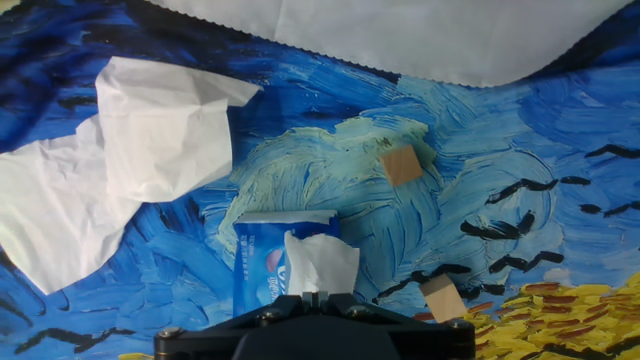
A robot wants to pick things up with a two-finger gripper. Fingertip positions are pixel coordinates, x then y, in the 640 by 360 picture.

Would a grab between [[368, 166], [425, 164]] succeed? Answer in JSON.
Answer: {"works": true}

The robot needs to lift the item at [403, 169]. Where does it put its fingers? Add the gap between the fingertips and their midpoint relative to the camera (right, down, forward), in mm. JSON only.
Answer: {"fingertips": [[372, 175], [423, 153]], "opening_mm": 51, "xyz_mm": [70, -10, 418]}

